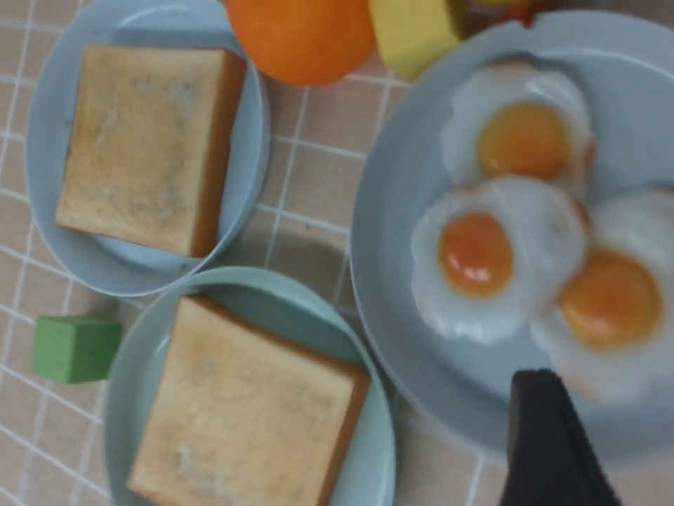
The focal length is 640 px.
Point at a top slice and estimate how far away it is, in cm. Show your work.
Pixel: (156, 93)
Edge pixels: (132, 242), (166, 49)
Apparent size = sqrt((166 - 132)^2 + (242 - 49)^2) = 196 px
Actual size ≈ 11.5 cm
Depth = focal length * actual size / apparent size = 640 * 11.5 / 196 = 37.6 cm
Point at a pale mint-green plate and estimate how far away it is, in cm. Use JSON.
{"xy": [262, 296], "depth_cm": 35.4}
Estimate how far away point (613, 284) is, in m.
0.265
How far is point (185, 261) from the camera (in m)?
0.380
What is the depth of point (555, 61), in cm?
28.7
